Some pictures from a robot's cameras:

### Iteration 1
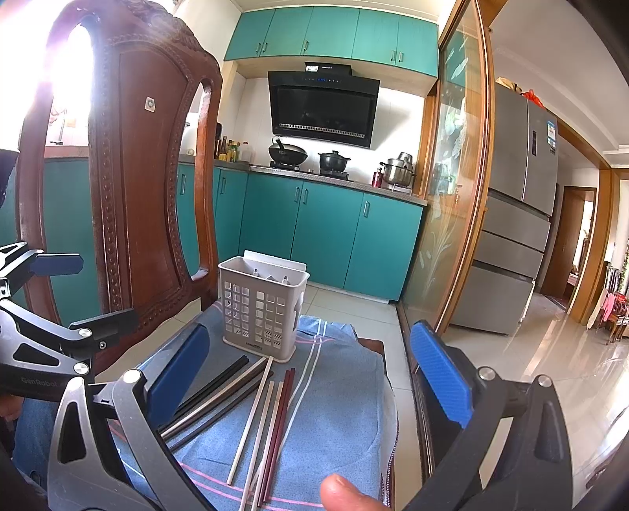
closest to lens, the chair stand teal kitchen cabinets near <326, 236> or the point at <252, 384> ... the point at <252, 384>

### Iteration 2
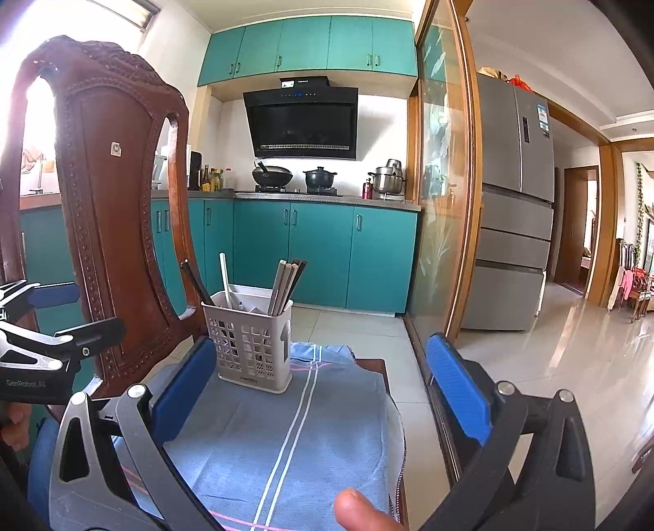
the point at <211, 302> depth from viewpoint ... 39 cm
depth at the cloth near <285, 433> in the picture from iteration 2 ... 30 cm
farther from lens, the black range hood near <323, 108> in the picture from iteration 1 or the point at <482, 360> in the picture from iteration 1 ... the black range hood near <323, 108> in the picture from iteration 1
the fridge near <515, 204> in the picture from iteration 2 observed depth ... 126 cm
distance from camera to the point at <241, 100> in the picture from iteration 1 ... 198 cm
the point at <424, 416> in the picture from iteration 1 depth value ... 72 cm
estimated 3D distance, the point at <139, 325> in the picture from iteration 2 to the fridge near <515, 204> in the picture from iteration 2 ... 188 cm
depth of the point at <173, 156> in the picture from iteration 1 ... 34 cm
